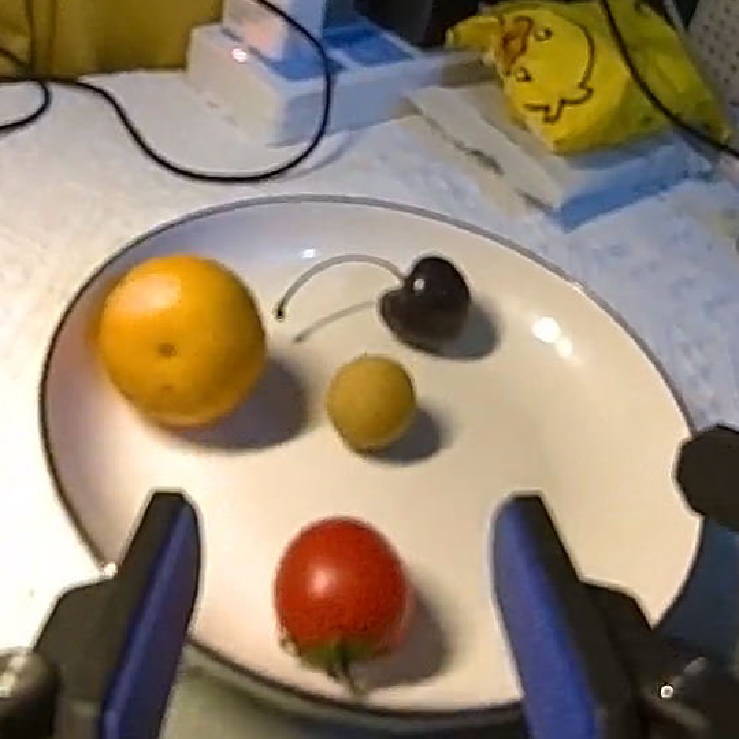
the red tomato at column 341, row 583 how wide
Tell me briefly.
Measured across, the red tomato at column 341, row 583 comes to 0.028 meters.
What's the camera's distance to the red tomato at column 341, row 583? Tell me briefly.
The distance between the lens and the red tomato at column 341, row 583 is 0.168 meters.
